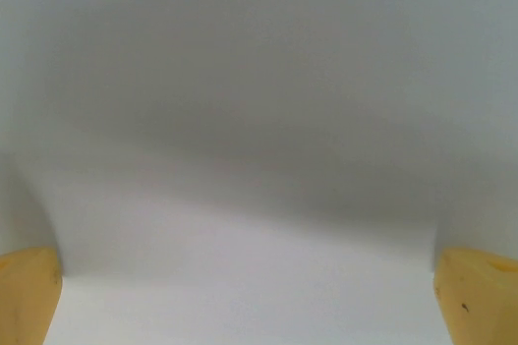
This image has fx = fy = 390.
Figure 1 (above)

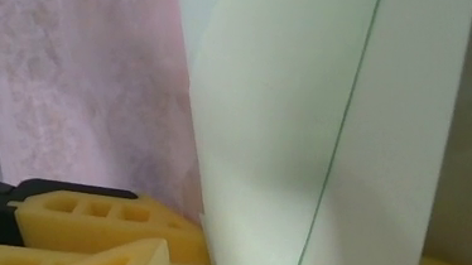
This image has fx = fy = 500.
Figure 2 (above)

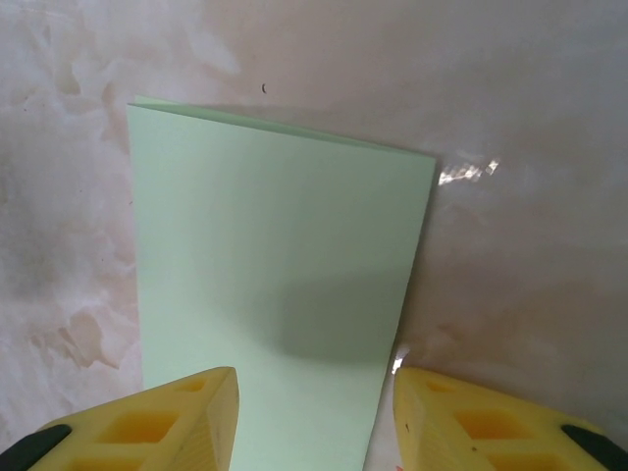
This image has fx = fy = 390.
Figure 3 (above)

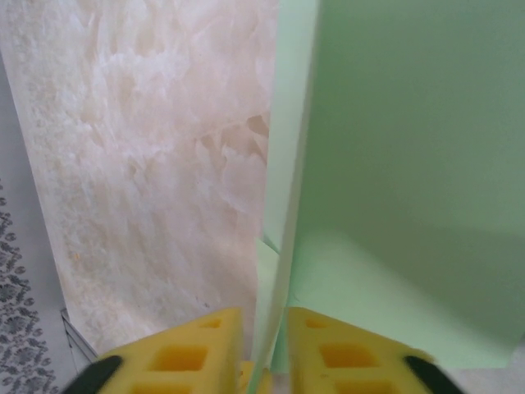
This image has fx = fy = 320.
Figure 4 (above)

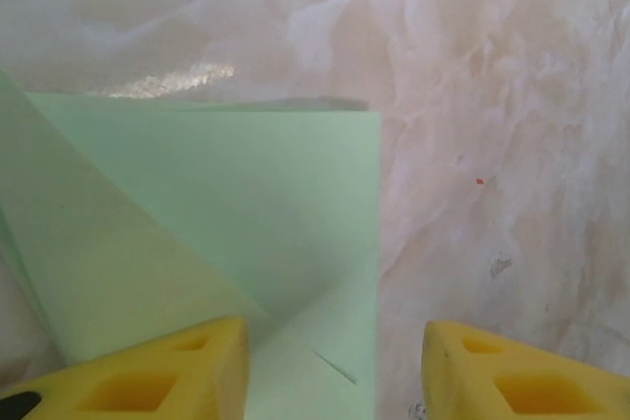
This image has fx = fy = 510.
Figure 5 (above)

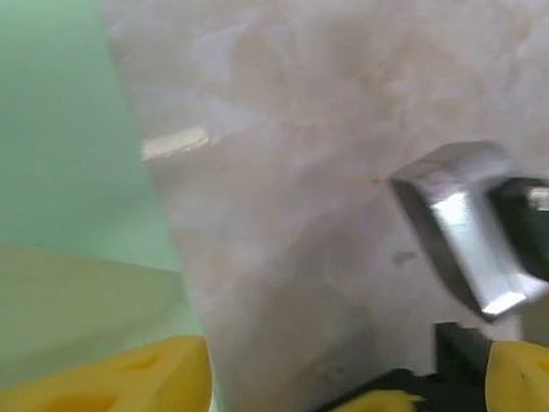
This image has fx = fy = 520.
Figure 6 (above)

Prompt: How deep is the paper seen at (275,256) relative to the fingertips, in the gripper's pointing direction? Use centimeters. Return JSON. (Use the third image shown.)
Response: {"estimate_cm": 2.3}

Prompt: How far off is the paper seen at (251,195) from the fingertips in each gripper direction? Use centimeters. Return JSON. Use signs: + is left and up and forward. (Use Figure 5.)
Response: {"left_cm": 1.6, "up_cm": 2.4, "forward_cm": 1.4}

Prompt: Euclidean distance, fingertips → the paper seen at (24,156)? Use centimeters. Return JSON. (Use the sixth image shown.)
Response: {"estimate_cm": 8.0}

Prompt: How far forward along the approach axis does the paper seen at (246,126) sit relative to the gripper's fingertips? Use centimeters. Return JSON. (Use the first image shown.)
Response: {"estimate_cm": 0.5}

